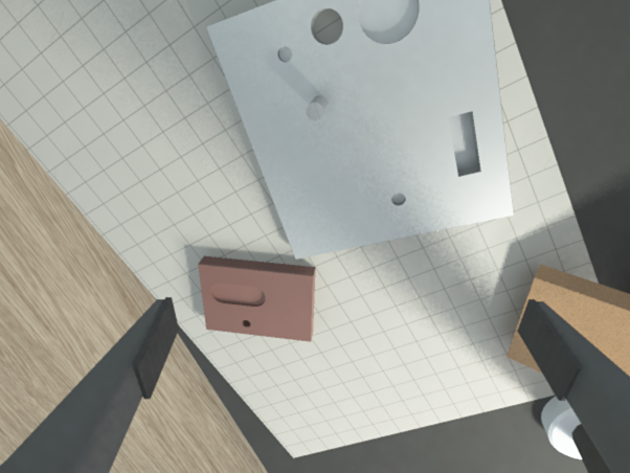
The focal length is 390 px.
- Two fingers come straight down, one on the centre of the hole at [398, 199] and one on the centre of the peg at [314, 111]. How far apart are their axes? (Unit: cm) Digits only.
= 9.9
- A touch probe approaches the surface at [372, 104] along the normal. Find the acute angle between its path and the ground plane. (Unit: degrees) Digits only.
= 90
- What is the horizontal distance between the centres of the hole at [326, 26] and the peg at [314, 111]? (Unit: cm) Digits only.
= 5.2
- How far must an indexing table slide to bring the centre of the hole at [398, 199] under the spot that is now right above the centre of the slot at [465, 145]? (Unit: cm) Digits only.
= 6.5
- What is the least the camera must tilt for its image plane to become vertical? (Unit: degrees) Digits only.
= 60
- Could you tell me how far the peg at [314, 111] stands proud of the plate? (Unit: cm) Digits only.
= 2.9
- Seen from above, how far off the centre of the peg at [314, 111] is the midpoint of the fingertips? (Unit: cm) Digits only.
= 4.0
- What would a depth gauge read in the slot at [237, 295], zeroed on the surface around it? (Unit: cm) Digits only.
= 0.4
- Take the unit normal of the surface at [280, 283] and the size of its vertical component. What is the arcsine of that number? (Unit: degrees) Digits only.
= 90
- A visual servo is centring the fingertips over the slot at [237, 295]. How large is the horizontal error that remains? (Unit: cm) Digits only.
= 20.3
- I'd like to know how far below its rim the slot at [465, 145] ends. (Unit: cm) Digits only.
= 1.4
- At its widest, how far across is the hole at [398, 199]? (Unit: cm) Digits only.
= 1.1
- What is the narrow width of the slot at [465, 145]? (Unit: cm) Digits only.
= 1.7
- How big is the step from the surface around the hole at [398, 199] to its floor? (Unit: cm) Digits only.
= 0.5
